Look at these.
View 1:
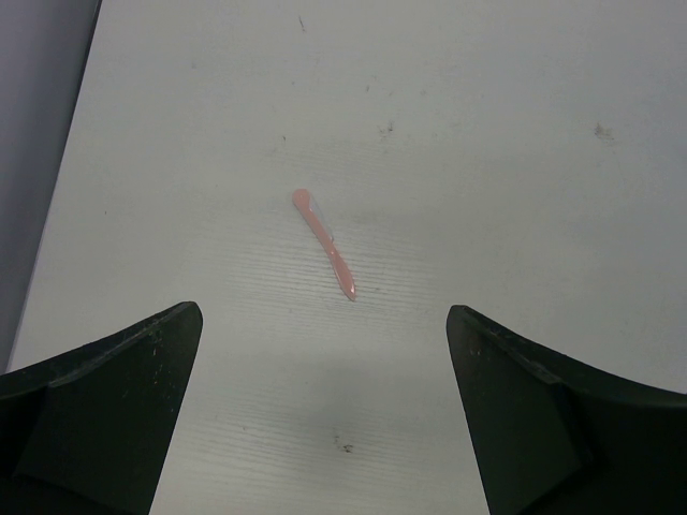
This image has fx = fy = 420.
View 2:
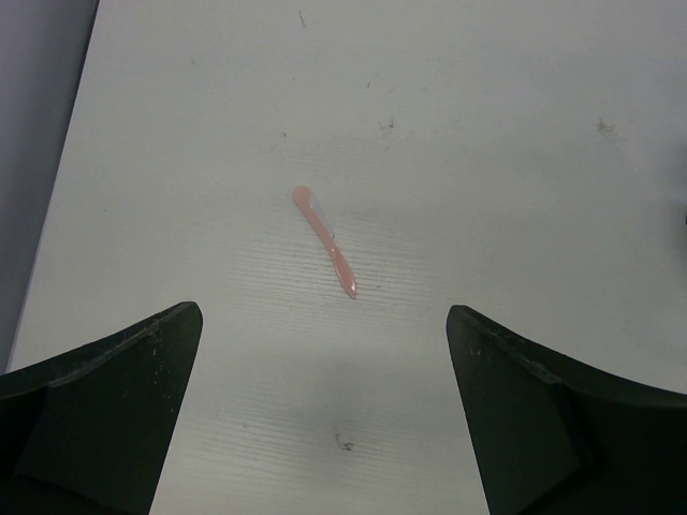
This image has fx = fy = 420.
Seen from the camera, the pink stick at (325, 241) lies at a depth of 0.355 m.
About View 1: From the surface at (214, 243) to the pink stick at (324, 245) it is 0.094 m.
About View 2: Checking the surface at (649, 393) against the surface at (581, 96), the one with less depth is the surface at (649, 393).
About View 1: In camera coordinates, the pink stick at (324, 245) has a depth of 0.357 m.
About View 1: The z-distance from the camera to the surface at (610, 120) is 0.376 m.
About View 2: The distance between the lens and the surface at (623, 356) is 0.341 m.
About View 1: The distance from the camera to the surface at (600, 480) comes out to 0.065 m.
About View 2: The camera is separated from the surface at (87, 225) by 0.358 m.
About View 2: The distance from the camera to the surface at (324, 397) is 0.337 m.
